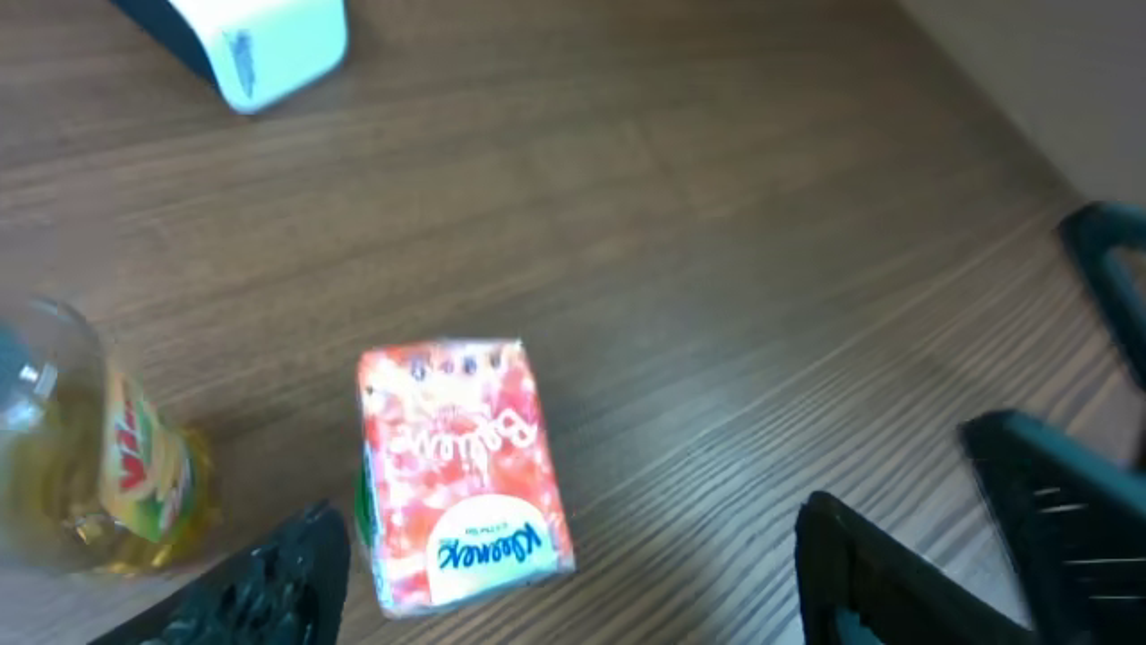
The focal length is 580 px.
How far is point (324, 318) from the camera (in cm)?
29.1
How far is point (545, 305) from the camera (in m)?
0.336
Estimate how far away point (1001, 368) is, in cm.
44.4
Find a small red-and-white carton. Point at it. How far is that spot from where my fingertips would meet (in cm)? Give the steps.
Where the fingertips would meet: at (568, 530), depth ≈ 9.5 cm
Small red-and-white carton: at (462, 482), depth ≈ 16.8 cm
Forward = object depth − fingertip depth = 16.8 − 9.5 = 7.3 cm
Right of the fingertips ≈ -3.1 cm
Down from the fingertips ≈ 1.2 cm
Total distance = √(forward² + right² + down²) = √(7.3² + (-3.1)² + 1.2²) = 8.0 cm
